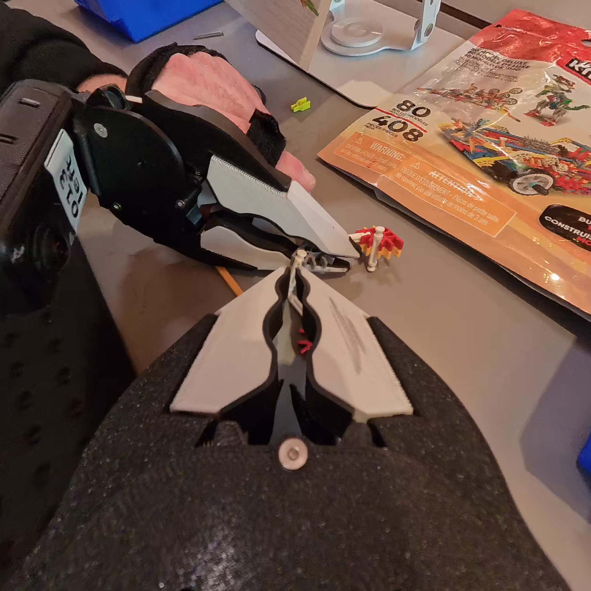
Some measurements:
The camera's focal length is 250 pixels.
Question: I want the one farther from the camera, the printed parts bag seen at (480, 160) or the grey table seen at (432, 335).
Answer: printed parts bag

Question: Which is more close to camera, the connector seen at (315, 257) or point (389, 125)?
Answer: connector seen at (315, 257)

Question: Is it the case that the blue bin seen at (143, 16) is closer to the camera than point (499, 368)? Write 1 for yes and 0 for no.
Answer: 0

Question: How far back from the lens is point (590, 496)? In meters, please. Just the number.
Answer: 0.127

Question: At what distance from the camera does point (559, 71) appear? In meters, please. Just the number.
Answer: 0.245

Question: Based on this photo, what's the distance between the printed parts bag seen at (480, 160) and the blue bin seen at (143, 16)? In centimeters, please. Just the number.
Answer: 44.0

